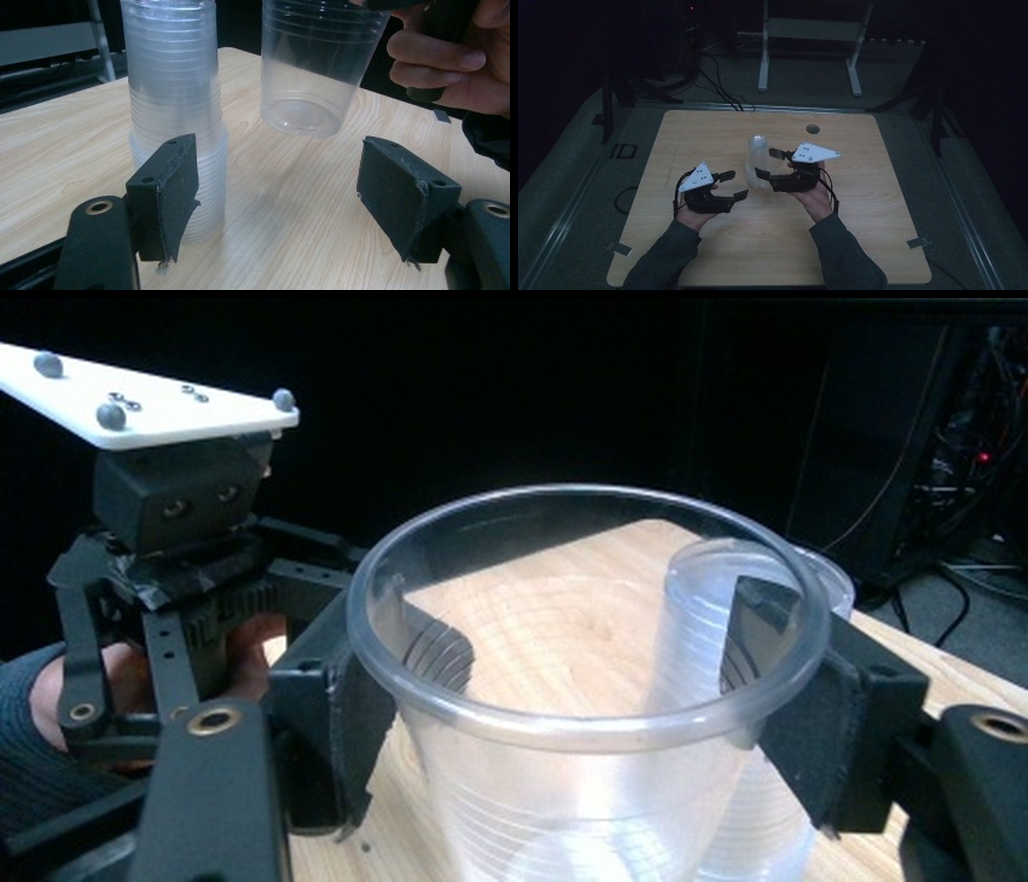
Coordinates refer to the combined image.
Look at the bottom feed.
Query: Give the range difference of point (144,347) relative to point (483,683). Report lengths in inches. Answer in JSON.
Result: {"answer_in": 22.0}
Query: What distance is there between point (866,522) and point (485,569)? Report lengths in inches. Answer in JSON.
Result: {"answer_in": 56.7}
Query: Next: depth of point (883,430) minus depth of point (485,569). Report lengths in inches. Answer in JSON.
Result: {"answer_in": 40.5}
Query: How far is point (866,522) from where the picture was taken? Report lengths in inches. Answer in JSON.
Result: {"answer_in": 50.1}
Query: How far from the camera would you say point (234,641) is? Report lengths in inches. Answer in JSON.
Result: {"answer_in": 8.0}
